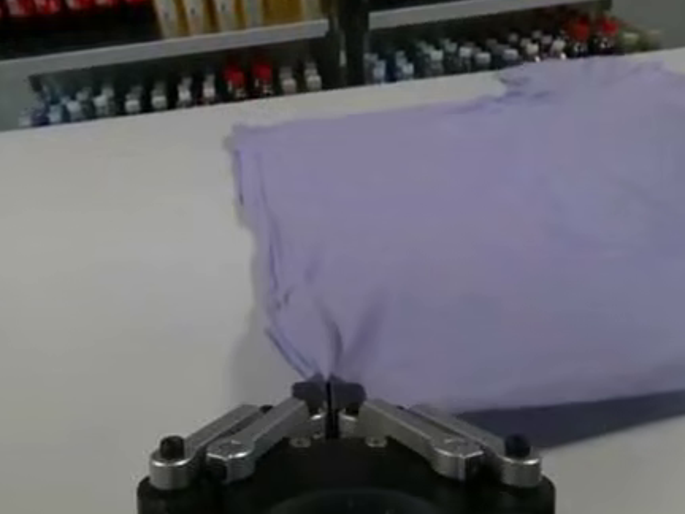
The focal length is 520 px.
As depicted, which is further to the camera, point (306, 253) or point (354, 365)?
point (306, 253)

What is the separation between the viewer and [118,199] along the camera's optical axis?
485mm

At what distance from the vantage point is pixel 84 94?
56.56 inches

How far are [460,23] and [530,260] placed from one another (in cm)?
155.0

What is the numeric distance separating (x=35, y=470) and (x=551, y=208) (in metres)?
0.377

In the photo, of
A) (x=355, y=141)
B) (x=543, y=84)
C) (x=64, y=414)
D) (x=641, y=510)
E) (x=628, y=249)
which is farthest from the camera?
(x=543, y=84)

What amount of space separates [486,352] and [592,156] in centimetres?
27.6

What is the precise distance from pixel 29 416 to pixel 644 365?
34.9 centimetres

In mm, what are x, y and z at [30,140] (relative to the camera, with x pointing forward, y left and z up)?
(608, 383, 143)

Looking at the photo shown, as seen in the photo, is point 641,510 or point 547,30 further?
point 547,30

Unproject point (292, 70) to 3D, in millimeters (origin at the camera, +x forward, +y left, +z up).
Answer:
(1577, 155, 561)

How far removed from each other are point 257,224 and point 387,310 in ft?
0.500

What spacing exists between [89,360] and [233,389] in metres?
0.101

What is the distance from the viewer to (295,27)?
4.461ft

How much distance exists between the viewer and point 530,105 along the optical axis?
1.960 feet

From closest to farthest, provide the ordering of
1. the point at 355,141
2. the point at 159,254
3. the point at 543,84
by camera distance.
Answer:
1. the point at 159,254
2. the point at 355,141
3. the point at 543,84

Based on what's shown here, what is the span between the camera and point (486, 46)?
162.9cm

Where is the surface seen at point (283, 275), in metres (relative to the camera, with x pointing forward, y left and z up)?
(0.370, 0.043, -0.013)

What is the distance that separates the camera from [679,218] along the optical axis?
0.406 metres

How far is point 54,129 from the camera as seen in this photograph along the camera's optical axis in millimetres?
629

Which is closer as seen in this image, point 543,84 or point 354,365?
point 354,365

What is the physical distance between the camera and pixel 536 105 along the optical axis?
59.7cm

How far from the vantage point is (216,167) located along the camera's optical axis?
0.526 meters
